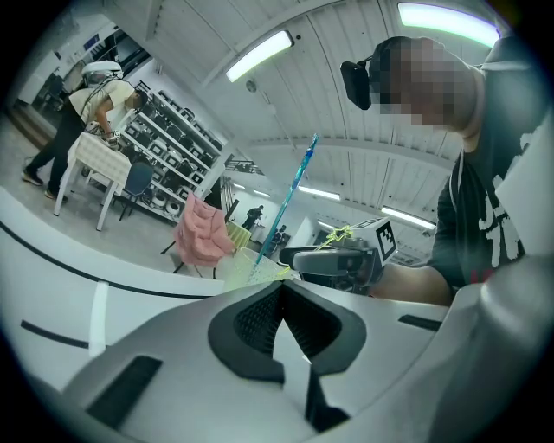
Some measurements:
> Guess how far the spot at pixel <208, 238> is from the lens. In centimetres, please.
Seen from the camera, the spot at pixel <208, 238> lies at a depth of 159.6 centimetres.
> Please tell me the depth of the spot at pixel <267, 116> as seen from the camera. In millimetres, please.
Along the camera's viewing axis, the spot at pixel <267, 116> is 2258 millimetres out.
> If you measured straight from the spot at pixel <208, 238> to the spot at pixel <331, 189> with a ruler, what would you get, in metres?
Measured in 3D, the distance from the spot at pixel <208, 238> to the spot at pixel <331, 189> is 3.366 metres.
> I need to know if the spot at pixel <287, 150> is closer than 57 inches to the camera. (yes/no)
No
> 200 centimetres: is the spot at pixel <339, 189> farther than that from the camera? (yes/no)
Yes
